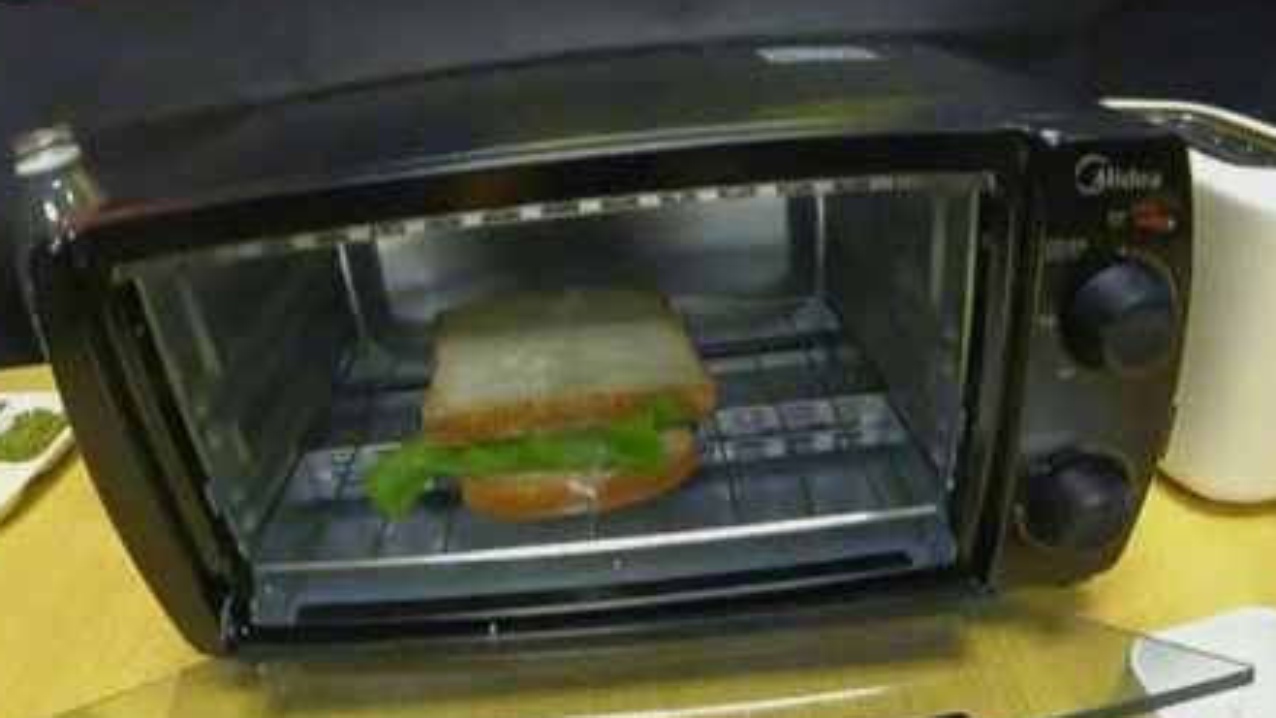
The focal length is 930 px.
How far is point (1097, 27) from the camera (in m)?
0.59
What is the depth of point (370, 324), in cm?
43.9
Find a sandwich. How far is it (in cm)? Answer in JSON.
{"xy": [574, 396], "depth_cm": 30.4}
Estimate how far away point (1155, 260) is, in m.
0.22
